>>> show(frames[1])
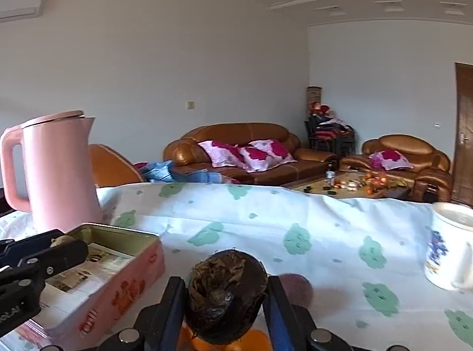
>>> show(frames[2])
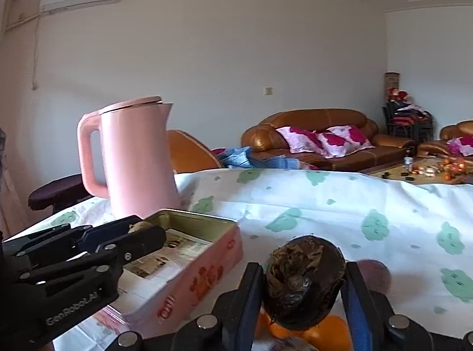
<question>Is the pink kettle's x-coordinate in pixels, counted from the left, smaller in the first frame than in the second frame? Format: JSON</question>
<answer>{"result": "yes"}</answer>
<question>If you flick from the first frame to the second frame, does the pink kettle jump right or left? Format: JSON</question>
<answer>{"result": "right"}</answer>
